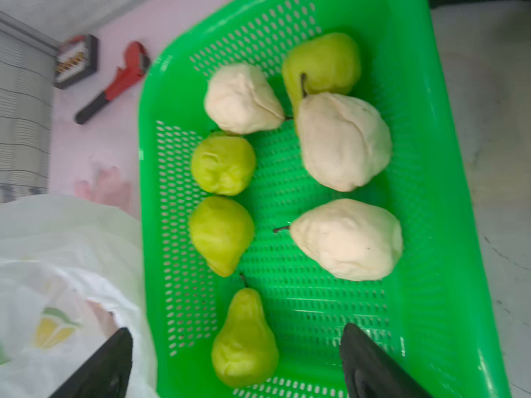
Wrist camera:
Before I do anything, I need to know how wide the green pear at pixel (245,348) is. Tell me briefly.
I'd put it at 62 mm.
